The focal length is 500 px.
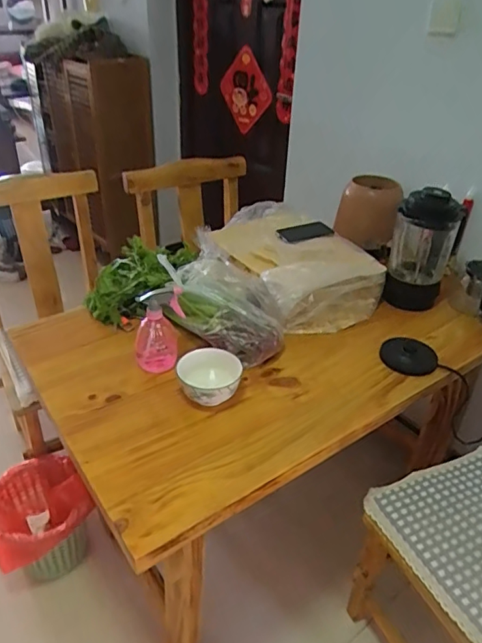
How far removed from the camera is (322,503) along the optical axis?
204.6 cm

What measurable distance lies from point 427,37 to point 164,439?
4.311 feet

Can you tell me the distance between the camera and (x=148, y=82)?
2.637 metres

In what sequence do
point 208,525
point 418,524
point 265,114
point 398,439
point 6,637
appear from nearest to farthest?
point 208,525 < point 418,524 < point 6,637 < point 398,439 < point 265,114

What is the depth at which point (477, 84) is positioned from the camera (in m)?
1.491

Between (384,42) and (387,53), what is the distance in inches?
1.34

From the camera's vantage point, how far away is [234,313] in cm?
110.1

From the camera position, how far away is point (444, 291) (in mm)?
1458

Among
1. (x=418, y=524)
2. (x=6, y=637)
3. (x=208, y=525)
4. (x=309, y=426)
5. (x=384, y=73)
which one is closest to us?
(x=208, y=525)

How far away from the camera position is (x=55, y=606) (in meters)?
1.441

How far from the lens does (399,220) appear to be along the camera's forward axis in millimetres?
1302

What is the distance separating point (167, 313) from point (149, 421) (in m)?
0.252

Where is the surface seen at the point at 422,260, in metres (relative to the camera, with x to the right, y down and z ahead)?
(0.470, -0.157, 1.295)

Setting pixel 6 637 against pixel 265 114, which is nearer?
pixel 6 637

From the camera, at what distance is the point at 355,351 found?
3.817 feet

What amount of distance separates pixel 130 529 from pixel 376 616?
92.9 cm

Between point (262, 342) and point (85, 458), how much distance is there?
1.402 feet

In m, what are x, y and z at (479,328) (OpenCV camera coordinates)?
(0.620, 0.019, 1.301)

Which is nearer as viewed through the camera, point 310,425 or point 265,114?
point 310,425

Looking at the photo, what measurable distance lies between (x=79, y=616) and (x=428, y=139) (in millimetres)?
1813

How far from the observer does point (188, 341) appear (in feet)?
3.879

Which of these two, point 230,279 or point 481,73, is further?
point 481,73

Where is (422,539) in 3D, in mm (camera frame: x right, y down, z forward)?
(391, 470, 1078)
